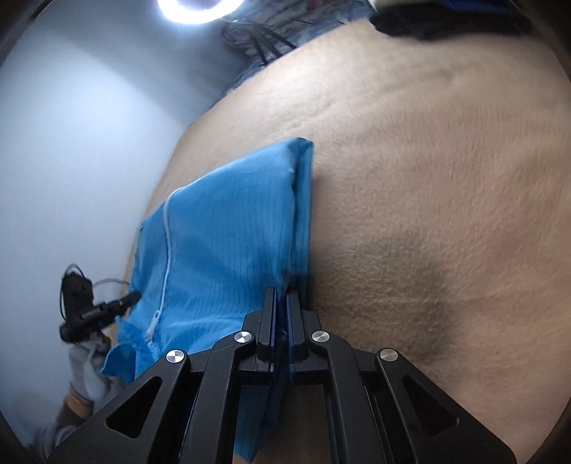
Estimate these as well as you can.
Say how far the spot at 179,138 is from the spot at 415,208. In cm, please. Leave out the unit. 77.7
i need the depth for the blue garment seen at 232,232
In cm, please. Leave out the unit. 15.6
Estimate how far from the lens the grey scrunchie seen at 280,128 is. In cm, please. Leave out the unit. Not visible
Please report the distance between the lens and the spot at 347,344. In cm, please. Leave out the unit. 7.1
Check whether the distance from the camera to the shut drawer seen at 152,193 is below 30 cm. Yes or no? No shut drawer in this image
